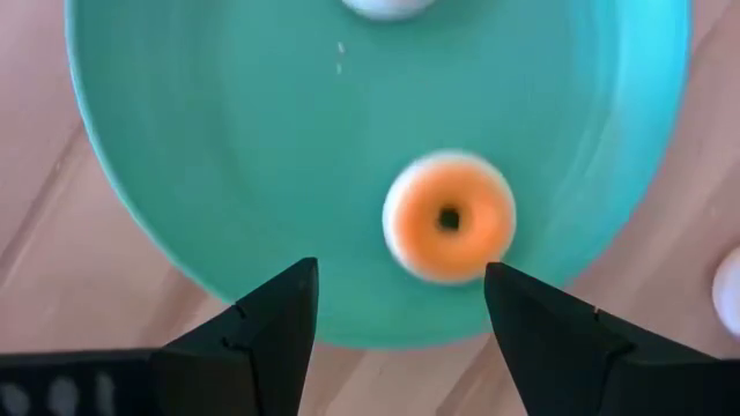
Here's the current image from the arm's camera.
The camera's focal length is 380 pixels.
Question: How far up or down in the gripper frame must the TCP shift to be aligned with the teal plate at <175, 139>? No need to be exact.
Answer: Up by 3 cm.

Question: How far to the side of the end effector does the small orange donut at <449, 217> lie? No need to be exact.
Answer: Right by 2 cm.

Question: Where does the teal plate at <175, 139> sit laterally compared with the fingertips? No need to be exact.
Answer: Left by 8 cm.

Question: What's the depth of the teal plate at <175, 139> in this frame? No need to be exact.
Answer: 13 cm.

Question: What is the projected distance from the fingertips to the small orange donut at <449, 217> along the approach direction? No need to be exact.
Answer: 3 cm.

